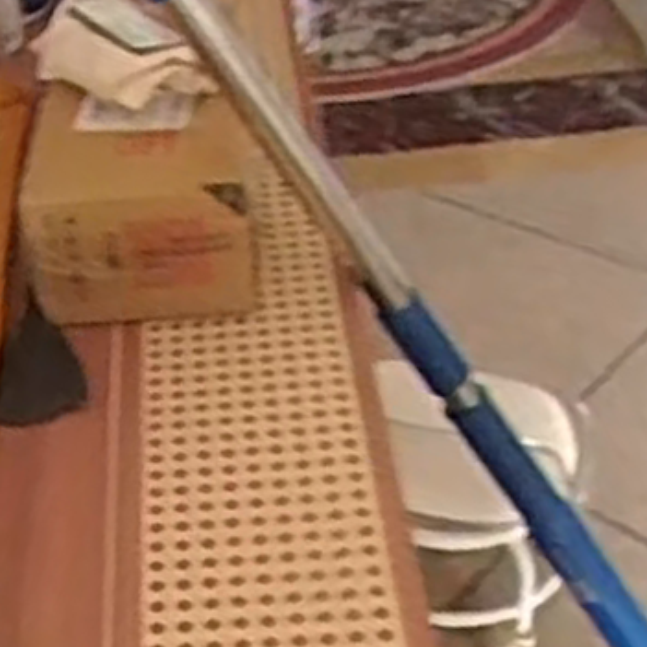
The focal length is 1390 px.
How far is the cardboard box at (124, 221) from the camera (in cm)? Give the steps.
Endpoints: (17, 206), (251, 206)
True size ≈ 14.3 cm
Size in the image = 251 − 17 = 234 px
Depth = focal length × true size / size in the image = 1390 × 14.3 / 234 = 84.9 cm
